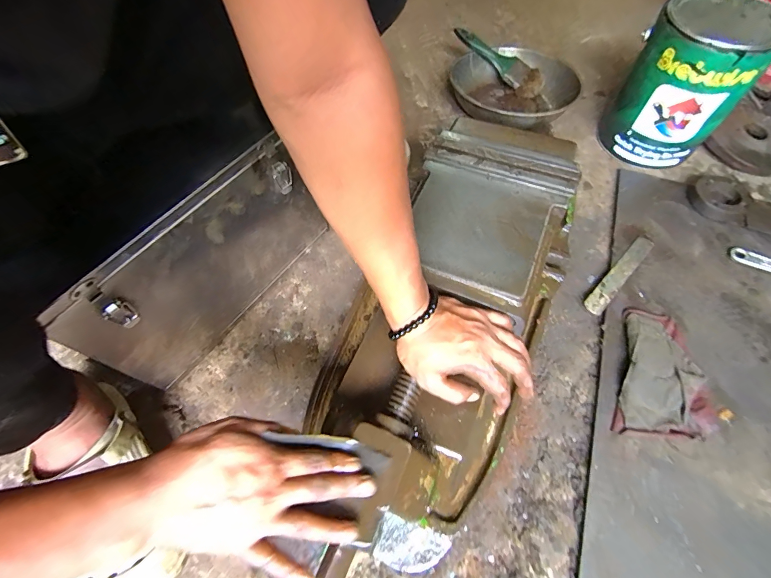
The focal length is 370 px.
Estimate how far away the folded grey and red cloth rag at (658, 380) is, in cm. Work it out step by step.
Opposite edges: (663, 315), (663, 434)
True size across the line of sight ≈ 14.8 cm
Apparent size = 434 - 315 = 119 px
Depth = focal length × true size / apparent size = 370 × 14.8 / 119 = 46.0 cm
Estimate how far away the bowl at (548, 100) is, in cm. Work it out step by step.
Opposite edges: (448, 71), (577, 98)
True size across the line of sight ≈ 26.3 cm
Apparent size = √((577 - 448)² + (98 - 71)²) = 132 px
Depth = focal length × true size / apparent size = 370 × 26.3 / 132 = 73.7 cm
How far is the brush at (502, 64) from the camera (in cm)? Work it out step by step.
Opposite edges: (453, 31), (542, 84)
True size across the line of sight ≈ 21.4 cm
Apparent size = √((542 - 453)² + (84 - 31)²) = 104 px
Depth = focal length × true size / apparent size = 370 × 21.4 / 104 = 76.1 cm
